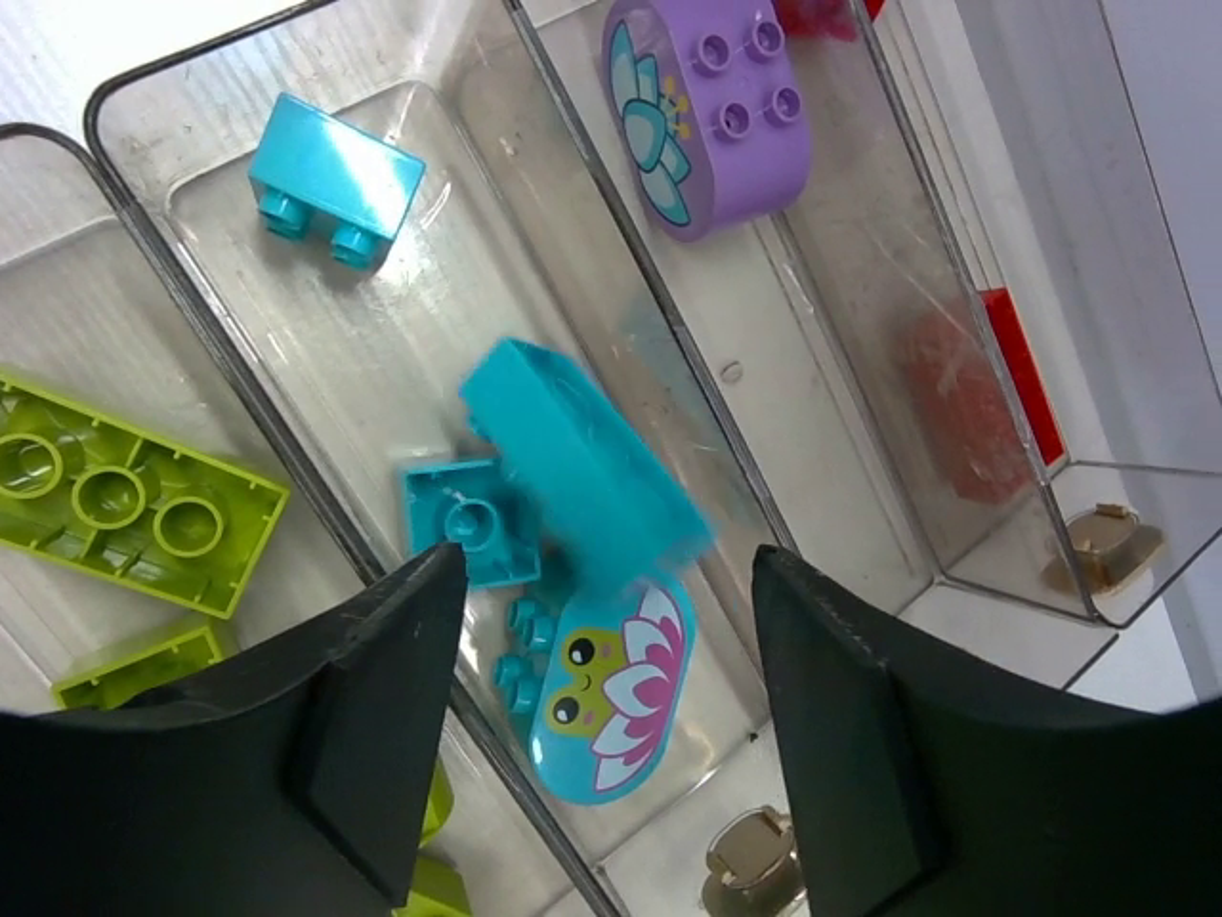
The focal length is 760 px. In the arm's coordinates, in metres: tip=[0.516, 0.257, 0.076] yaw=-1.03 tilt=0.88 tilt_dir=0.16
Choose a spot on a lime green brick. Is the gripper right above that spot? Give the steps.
Lime green brick: pixel (104, 497)
Going straight down, the gripper lands at: (548, 534)
Gap right in the picture ≈ -0.094 m
Gap up in the picture ≈ 0.013 m
Picture right, in the arm's axes = (cos(yaw), sin(yaw)) = (cos(-1.03), sin(-1.03)) = (0.515, -0.857)
Picture up, in the arm's axes = (-sin(yaw), cos(yaw)) = (0.857, 0.515)
Move = gap right × picture right + gap up × picture up = -0.094 × (0.515, -0.857) + 0.013 × (0.857, 0.515) = (-0.037, 0.087) m
Goal = tip + move = (0.516, 0.257) + (-0.037, 0.087) = (0.479, 0.344) m
Length of the move = √((-0.037)² + 0.087²) = 0.095 m
Lined up (within 0.02 m)? 0.095 ≥ 0.02, so no
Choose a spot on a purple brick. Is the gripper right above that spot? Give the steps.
Purple brick: pixel (697, 75)
Going straight down, the gripper lands at: (548, 534)
Gap right in the picture ≈ 0.035 m
Gap up in the picture ≈ 0.110 m
Picture right, in the arm's axes = (cos(yaw), sin(yaw)) = (cos(-1.03), sin(-1.03)) = (0.515, -0.857)
Picture up, in the arm's axes = (-sin(yaw), cos(yaw)) = (0.857, 0.515)
Move = gap right × picture right + gap up × picture up = 0.035 × (0.515, -0.857) + 0.110 × (0.857, 0.515) = (0.112, 0.027) m
Goal = tip + move = (0.516, 0.257) + (0.112, 0.027) = (0.628, 0.284) m
Length of the move = √(0.112² + 0.027²) = 0.115 m
Lined up (within 0.02 m)? 0.115 ≥ 0.02, so no
